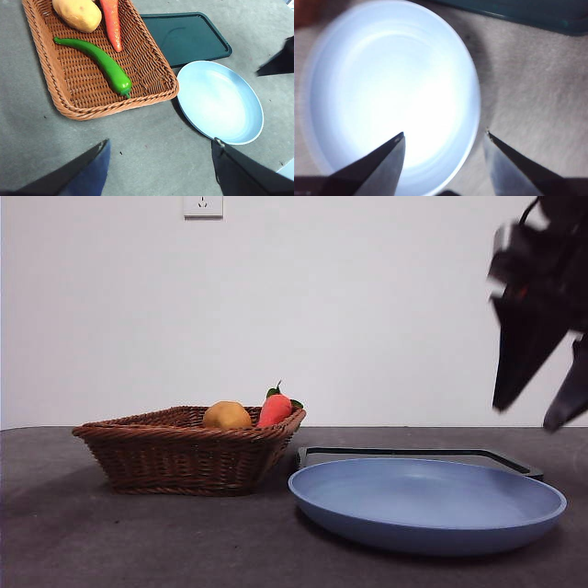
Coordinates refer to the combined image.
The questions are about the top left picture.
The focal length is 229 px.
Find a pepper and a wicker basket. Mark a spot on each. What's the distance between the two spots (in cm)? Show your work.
Pepper: pixel (111, 70), depth ~ 37.2 cm
Wicker basket: pixel (154, 84), depth ~ 40.3 cm
Gap across the image ~ 7.2 cm
Depth gap = 40.3 - 37.2 = 3.1 cm
Total distance = sqrt(gap across the image**2 + depth gap**2) = sqrt(7.2**2 + 3.1**2) = 7.8 cm
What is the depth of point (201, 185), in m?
0.359
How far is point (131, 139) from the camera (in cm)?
36.1
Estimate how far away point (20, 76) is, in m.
0.356
